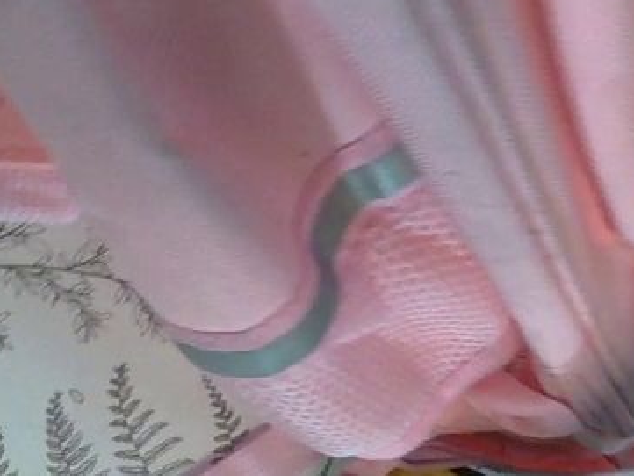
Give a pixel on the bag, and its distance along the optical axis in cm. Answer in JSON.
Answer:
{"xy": [338, 116], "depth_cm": 12.0}

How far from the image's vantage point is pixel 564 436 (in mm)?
202

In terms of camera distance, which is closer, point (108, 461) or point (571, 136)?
point (571, 136)

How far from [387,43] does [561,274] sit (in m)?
0.07

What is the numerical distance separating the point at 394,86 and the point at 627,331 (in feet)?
0.43

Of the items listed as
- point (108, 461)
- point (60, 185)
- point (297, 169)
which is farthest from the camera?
point (108, 461)

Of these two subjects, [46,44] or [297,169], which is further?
[297,169]

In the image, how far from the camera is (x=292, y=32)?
109 mm

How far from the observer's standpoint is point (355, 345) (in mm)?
147

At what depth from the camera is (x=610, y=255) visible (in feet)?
0.54

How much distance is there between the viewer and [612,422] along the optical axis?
216 mm

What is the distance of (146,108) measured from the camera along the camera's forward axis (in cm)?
9.5

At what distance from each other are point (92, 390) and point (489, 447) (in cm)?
13.6

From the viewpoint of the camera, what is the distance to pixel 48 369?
187 mm

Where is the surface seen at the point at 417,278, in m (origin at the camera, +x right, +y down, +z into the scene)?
(0.021, 0.009, 0.146)

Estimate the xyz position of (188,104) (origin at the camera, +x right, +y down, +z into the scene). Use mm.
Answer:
(-18, -19, 100)

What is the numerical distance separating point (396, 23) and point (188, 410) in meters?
0.16

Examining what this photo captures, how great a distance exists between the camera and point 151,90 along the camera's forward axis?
9.5 centimetres
